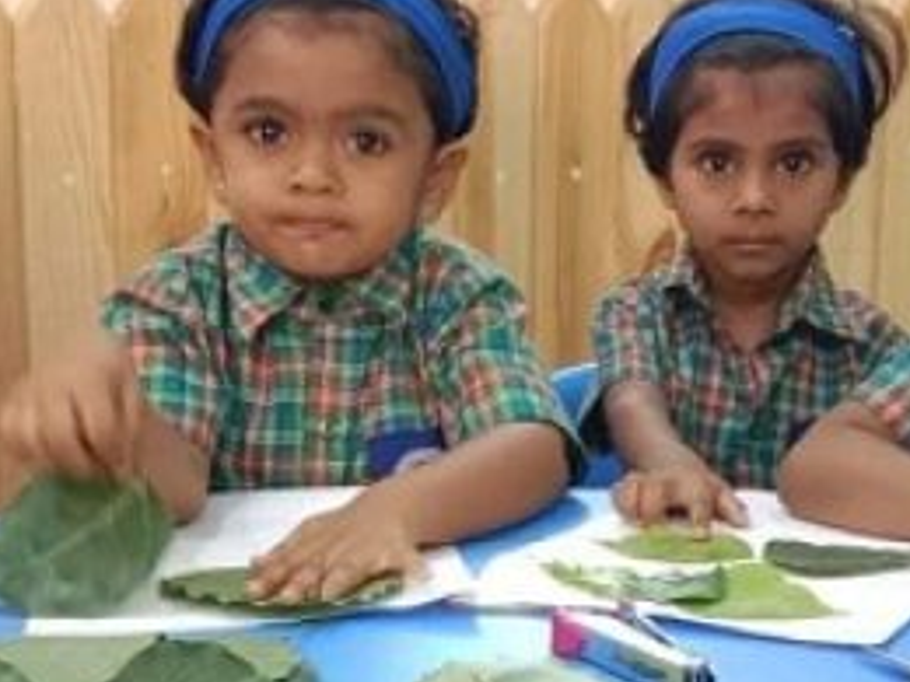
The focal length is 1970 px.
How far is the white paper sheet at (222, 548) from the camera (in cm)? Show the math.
Endpoints: (23, 631), (473, 578)
True size ≈ 26.2 cm
Size in pixels = √((473 − 23)² + (631 − 578)²) = 453 px
Depth = focal length × true size / size in pixels = 1970 × 26.2 / 453 = 113.9 cm
